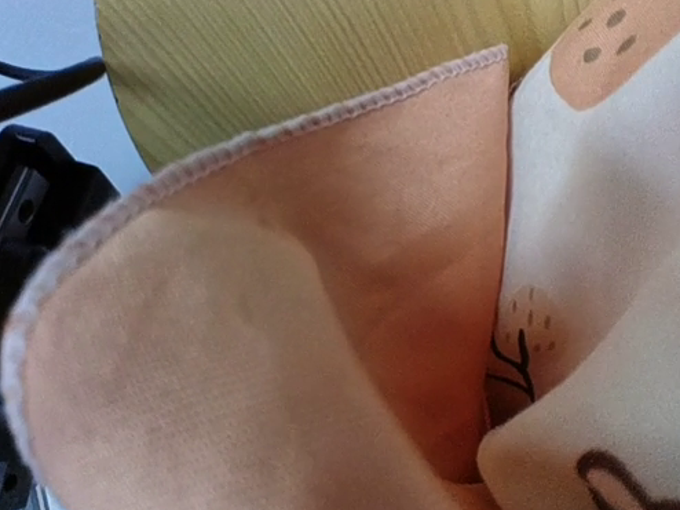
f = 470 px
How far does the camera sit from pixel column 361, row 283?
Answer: The camera is 8.1 centimeters from pixel column 361, row 283.
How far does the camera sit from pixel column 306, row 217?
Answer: The camera is 7.6 centimeters from pixel column 306, row 217.
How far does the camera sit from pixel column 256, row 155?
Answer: The camera is 7.0 centimeters from pixel column 256, row 155.
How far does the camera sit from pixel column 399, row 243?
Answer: The camera is 8.4 centimeters from pixel column 399, row 243.
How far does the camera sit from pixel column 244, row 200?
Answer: The camera is 6.9 centimeters from pixel column 244, row 200.
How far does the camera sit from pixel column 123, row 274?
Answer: The camera is 5.6 centimeters from pixel column 123, row 274.
